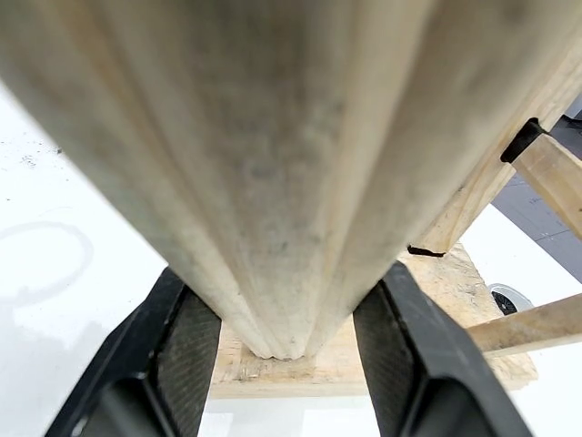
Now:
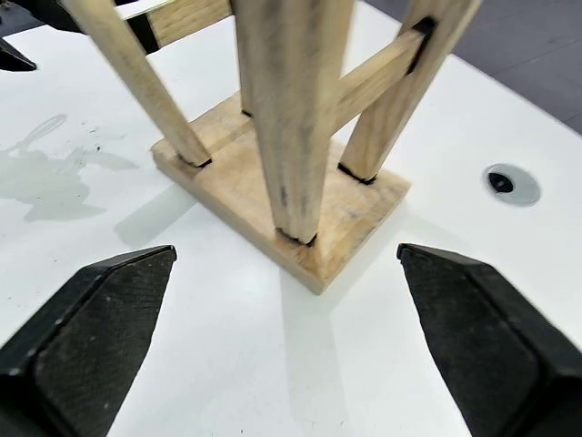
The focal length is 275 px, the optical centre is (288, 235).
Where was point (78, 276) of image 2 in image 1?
on the gripper
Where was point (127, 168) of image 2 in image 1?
hidden
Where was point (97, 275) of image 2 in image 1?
on the gripper
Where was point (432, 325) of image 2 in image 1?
on the gripper
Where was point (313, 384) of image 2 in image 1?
out of view
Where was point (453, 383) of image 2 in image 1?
on the gripper
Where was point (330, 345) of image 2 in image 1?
out of view
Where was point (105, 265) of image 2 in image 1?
on the gripper
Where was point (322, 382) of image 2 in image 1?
out of view
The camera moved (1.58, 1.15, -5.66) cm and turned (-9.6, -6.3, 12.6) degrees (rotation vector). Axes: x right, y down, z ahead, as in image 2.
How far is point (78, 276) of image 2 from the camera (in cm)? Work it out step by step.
Match in image 1: it moves with the camera, so can't triangulate
Depth ≈ 6.7 cm
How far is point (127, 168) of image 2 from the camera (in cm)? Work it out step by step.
Match in image 1: hidden, so can't triangulate
Depth ≈ 31.2 cm
